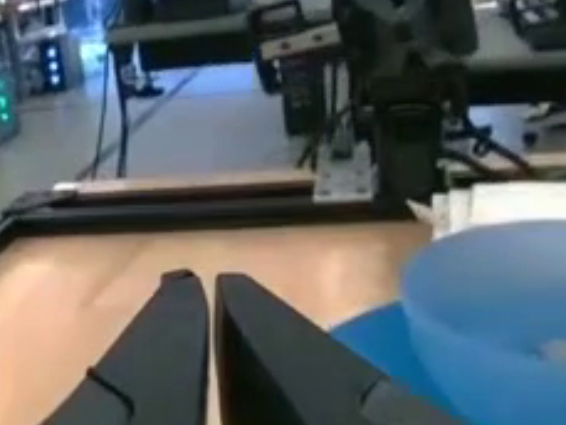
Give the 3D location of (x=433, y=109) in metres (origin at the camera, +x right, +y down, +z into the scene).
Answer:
(0.123, -0.087, 0.701)

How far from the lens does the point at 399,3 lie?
0.459 meters

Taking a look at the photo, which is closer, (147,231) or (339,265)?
(339,265)

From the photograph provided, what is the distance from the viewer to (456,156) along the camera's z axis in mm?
710

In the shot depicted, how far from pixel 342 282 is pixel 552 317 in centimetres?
16.5

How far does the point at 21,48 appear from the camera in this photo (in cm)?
494.0

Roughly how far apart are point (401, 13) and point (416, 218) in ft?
0.933

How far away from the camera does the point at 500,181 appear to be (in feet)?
2.297

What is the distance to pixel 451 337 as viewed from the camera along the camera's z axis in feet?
1.138

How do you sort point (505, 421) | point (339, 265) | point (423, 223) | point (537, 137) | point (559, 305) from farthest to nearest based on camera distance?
point (537, 137), point (423, 223), point (339, 265), point (559, 305), point (505, 421)

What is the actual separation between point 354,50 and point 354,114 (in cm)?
24.4

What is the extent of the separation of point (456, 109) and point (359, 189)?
0.104 meters

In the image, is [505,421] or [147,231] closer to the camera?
[505,421]

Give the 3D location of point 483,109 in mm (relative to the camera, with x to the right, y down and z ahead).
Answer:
(244, -130, 1056)

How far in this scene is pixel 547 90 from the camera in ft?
3.364

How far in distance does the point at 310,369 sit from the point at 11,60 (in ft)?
16.824

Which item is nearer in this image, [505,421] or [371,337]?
[505,421]

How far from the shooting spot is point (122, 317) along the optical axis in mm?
561

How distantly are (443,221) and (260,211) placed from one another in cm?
17.3

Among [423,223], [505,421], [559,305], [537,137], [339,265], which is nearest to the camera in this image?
[505,421]

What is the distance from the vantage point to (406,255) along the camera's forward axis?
0.630 m

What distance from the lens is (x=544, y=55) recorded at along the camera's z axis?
1.027m

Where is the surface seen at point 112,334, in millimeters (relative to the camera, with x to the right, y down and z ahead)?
(-115, 82, 532)
